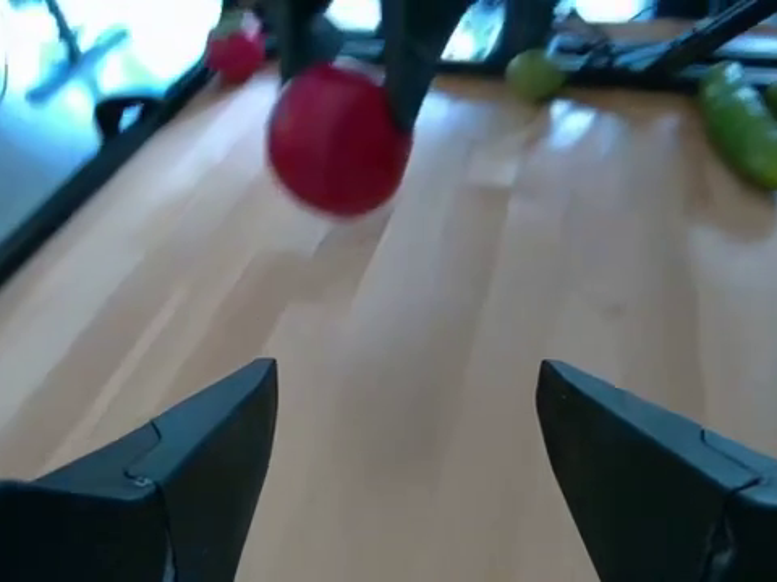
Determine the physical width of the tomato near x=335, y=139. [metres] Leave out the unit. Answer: 0.055
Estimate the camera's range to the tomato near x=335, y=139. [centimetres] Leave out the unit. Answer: 21.6
